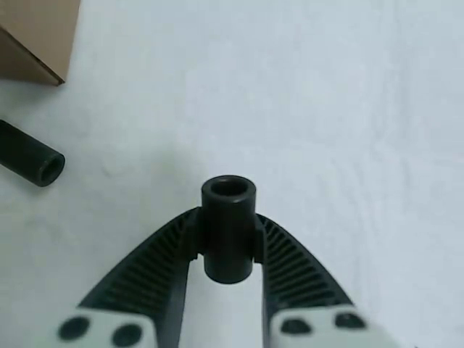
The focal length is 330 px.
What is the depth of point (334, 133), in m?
0.170
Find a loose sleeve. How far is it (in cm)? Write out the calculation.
Location: (30, 153)
Edges: (15, 173), (35, 138)
Apparent size = sqrt((35 - 15)^2 + (173 - 138)^2) = 40 px
Real size ≈ 1.8 cm
Depth = focal length * real size / apparent size = 330 * 1.8 / 40 = 14.8 cm
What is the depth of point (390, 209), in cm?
16.5
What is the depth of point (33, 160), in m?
0.149
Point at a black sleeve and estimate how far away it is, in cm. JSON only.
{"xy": [228, 210], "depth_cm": 11.3}
